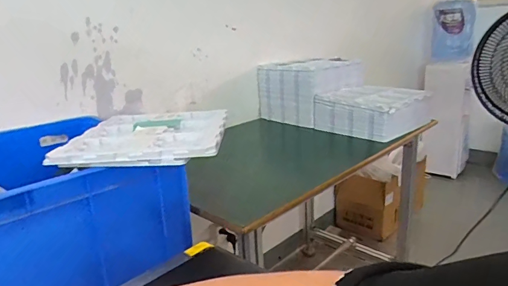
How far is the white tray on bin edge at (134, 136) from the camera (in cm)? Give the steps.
Edges: (45, 154), (220, 145)
Actual size ≈ 35.6 cm
Size in pixels = √((220 − 45)² + (154 − 145)²) = 175 px
Focal length ≈ 380 px
Distance from the camera = focal length × actual size ÷ size in pixels = 380 × 35.6 ÷ 175 = 77.3 cm
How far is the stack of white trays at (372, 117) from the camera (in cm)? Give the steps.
Edges: (313, 110), (431, 117)
Actual size ≈ 41.3 cm
Size in pixels = √((431 − 313)² + (117 − 110)²) = 118 px
Distance from the camera = focal length × actual size ÷ size in pixels = 380 × 41.3 ÷ 118 = 133.0 cm
